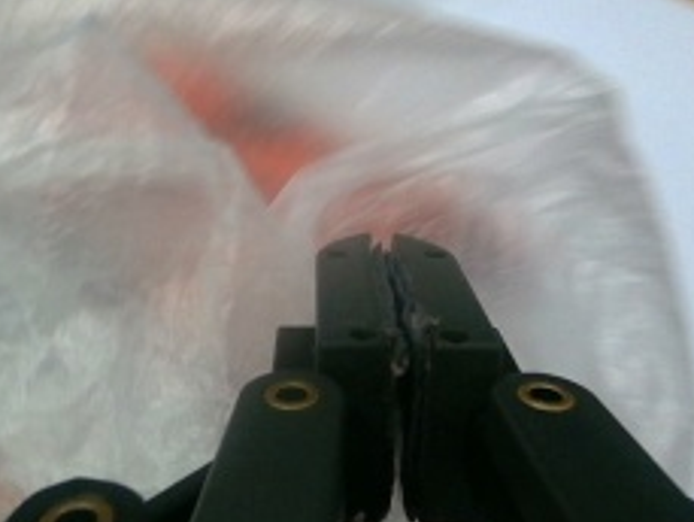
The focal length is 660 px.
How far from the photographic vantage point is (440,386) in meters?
0.078

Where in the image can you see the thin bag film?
(53,204)

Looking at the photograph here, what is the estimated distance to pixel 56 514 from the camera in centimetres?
5.7

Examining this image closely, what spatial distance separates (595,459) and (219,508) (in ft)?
0.113

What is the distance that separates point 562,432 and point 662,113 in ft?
0.984

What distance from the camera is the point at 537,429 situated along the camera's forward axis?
66 millimetres

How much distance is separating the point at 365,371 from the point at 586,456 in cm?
2.7

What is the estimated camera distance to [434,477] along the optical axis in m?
0.080

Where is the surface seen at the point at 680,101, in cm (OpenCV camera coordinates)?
(16.3, -7.8, 32.9)

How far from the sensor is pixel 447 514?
8.0 centimetres

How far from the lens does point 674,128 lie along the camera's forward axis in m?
0.316

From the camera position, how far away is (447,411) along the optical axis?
7.8 cm

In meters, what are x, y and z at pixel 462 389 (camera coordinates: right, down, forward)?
(0.013, 0.015, 0.078)

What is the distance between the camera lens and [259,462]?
0.202ft
